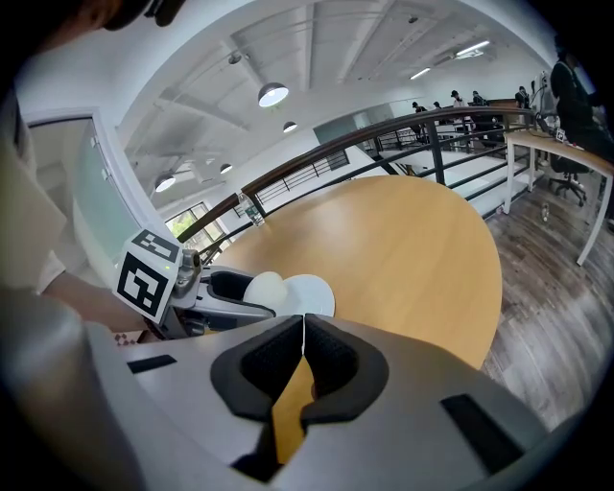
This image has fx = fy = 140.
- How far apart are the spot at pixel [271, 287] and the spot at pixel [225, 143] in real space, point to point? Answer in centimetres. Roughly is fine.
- 679 cm
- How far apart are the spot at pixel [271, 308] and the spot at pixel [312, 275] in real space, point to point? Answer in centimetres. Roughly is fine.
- 11 cm
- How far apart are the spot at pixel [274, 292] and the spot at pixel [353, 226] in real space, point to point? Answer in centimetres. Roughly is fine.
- 25 cm
